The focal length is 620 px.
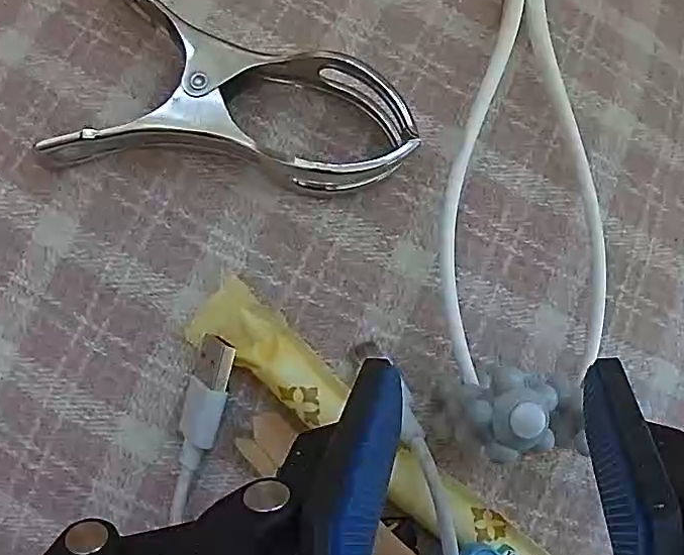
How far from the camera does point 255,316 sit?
16.1cm

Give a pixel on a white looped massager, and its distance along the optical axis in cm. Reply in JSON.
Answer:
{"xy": [516, 421], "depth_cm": 13.4}

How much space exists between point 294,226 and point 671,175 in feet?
0.445

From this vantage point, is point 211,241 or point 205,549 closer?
point 205,549

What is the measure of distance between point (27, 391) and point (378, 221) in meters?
0.114

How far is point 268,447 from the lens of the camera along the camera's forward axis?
0.509ft

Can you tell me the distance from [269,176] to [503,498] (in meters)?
0.117

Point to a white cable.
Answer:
(204, 408)

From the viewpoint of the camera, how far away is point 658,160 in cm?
19.9

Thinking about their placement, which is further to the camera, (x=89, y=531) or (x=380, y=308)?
(x=380, y=308)

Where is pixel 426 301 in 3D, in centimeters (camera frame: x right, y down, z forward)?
(2.5, 0.7, 17.9)

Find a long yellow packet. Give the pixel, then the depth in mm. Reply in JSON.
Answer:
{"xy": [305, 398], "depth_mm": 158}

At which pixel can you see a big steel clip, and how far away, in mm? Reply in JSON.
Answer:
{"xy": [192, 111], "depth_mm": 157}

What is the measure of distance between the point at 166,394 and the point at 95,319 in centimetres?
2.8

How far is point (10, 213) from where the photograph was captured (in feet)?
0.532

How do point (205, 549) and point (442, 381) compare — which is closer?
point (205, 549)

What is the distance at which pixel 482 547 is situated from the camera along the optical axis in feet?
0.506

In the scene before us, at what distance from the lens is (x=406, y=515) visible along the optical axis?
165 mm

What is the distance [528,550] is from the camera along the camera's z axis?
0.540ft

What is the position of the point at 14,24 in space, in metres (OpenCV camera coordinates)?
(-0.109, -0.074, 0.167)

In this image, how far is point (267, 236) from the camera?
0.174m
